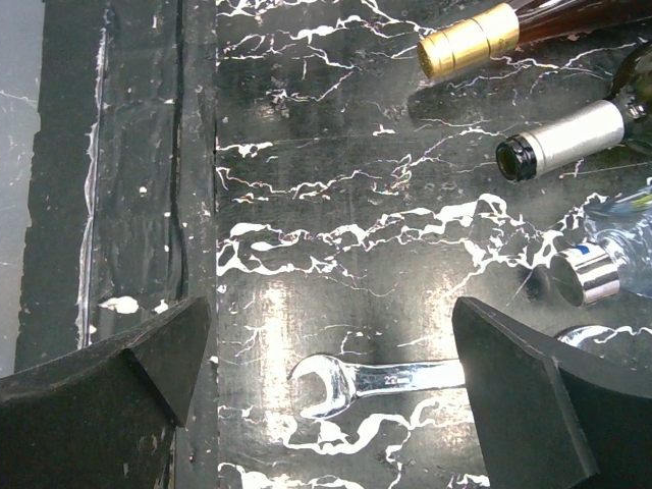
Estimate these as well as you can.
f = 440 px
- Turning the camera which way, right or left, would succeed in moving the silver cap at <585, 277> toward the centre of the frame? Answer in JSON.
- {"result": "right"}
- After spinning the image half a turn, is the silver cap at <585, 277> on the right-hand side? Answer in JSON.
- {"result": "no"}
